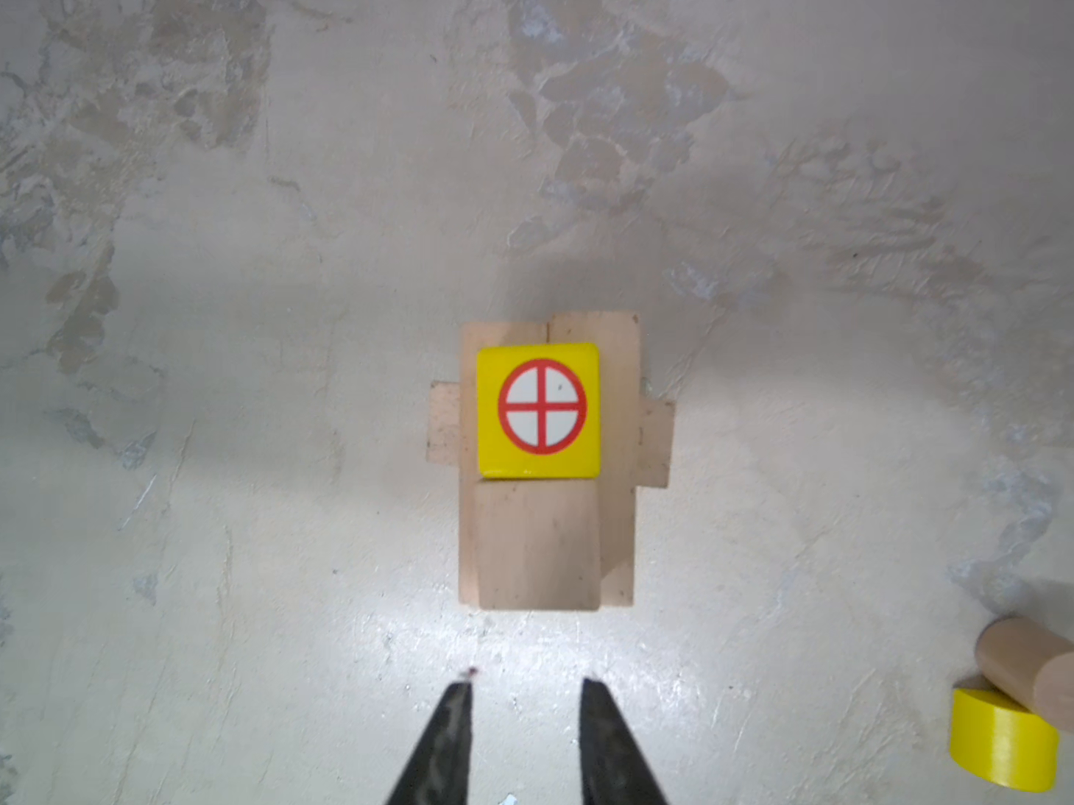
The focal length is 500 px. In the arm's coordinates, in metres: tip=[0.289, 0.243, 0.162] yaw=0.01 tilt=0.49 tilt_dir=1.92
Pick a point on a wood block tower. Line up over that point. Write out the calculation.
Wood block tower: pixel (535, 550)
Spot straight below the gripper: (575, 546)
Gap right in the picture: about -0.001 m
Gap up in the picture: about 0.025 m
Picture right, in the arm's axes = (cos(yaw), sin(yaw)) = (cos(0.01), sin(0.01)) = (1.000, 0.010)
Picture up, in the arm's axes = (-sin(yaw), cos(yaw)) = (-0.010, 1.000)
Move = gap right * picture right + gap up * picture up = -0.001 * (1.000, 0.010) + 0.025 * (-0.010, 1.000) = (-0.001, 0.025) m
New position = tip + move = (0.289, 0.243) + (-0.001, 0.025) = (0.288, 0.268) m
Length of the move = sqrt((-0.001)^2 + 0.025^2) = 0.025 m
Lined up already (within 0.02 m)? 0.025 >= 0.02, so no
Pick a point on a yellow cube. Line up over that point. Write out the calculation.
Yellow cube: pixel (537, 409)
Spot straight below the gripper: (575, 546)
Gap right in the picture: about 0.000 m
Gap up in the picture: about 0.056 m
Picture right, in the arm's axes = (cos(yaw), sin(yaw)) = (cos(0.01), sin(0.01)) = (1.000, 0.010)
Picture up, in the arm's axes = (-sin(yaw), cos(yaw)) = (-0.010, 1.000)
Move = gap right * picture right + gap up * picture up = 0.000 * (1.000, 0.010) + 0.056 * (-0.010, 1.000) = (-0.001, 0.056) m
New position = tip + move = (0.289, 0.243) + (-0.001, 0.056) = (0.288, 0.299) m
Length of the move = sqrt((-0.001)^2 + 0.056^2) = 0.056 m
Lined up already (within 0.02 m)? 0.056 >= 0.02, so no
